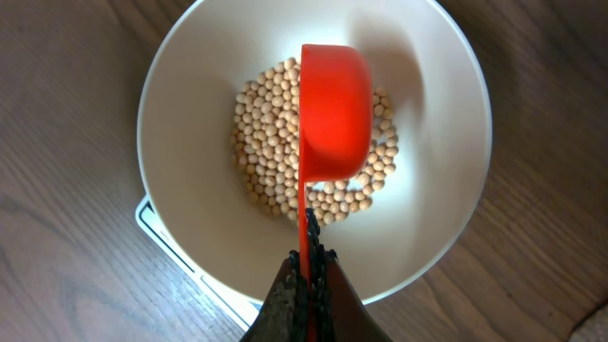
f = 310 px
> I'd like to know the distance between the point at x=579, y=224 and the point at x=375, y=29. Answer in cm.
20.7 cm
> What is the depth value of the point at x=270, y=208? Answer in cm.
20.9 cm
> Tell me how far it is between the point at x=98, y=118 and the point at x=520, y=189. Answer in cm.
35.1 cm
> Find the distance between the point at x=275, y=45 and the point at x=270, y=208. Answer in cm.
10.6 cm
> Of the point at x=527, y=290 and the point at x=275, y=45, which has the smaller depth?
The point at x=275, y=45
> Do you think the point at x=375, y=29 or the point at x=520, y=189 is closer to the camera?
The point at x=375, y=29
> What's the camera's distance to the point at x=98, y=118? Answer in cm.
27.2 cm
